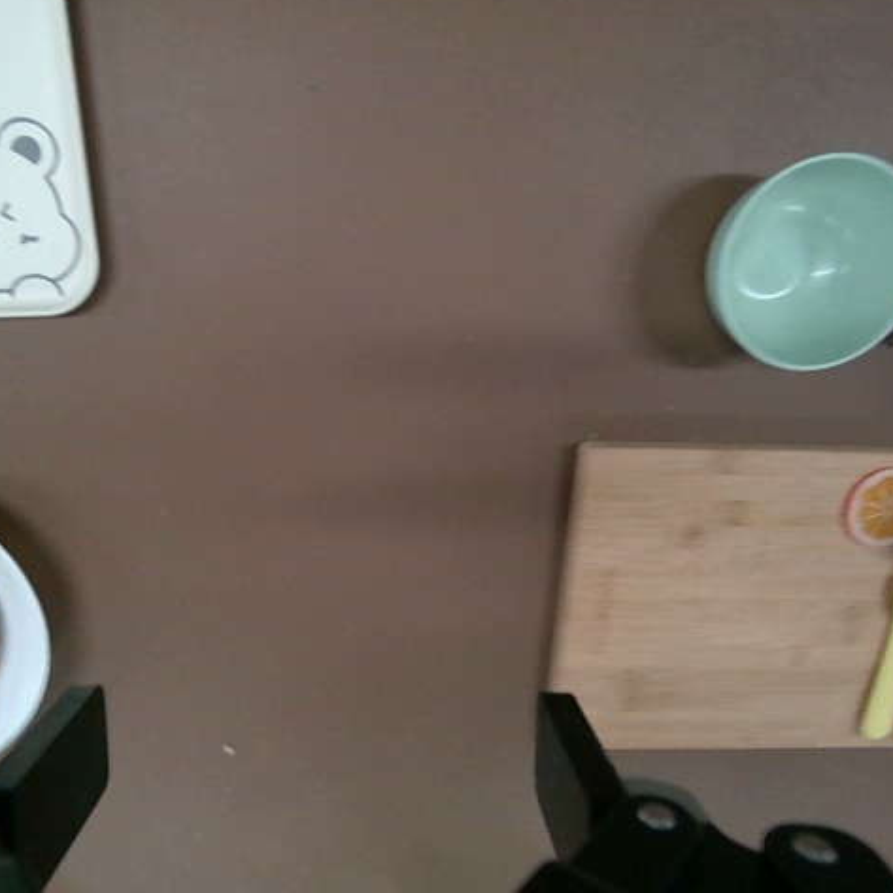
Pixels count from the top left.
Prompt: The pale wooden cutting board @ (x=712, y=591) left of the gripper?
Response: No.

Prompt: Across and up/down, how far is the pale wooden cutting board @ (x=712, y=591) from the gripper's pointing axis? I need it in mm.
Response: Right 251 millimeters, down 85 millimeters.

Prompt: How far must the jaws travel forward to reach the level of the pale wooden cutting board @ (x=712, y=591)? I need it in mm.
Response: Roughly 339 millimeters.

